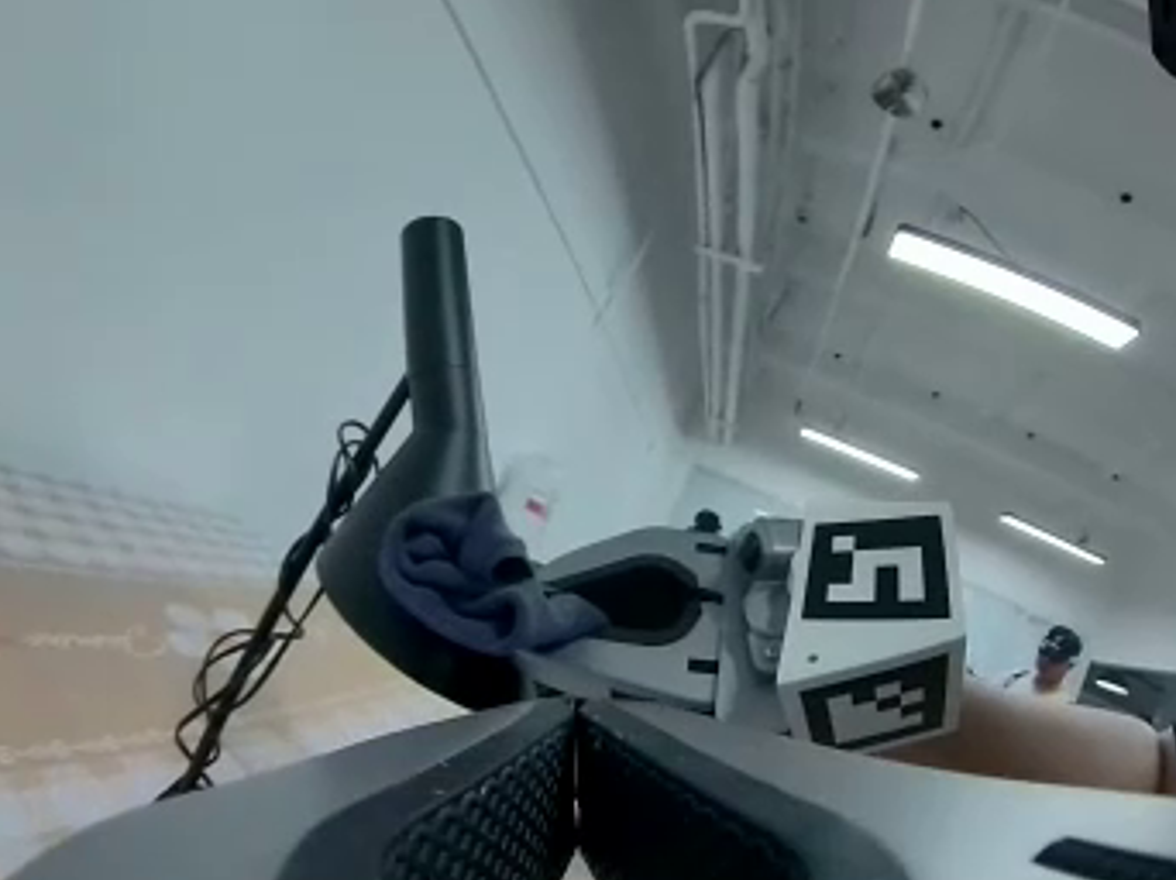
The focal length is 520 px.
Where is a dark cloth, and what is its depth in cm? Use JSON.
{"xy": [455, 568], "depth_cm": 20.7}
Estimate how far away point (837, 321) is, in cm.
416.6
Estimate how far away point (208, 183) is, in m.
0.84
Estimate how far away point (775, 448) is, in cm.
542.9
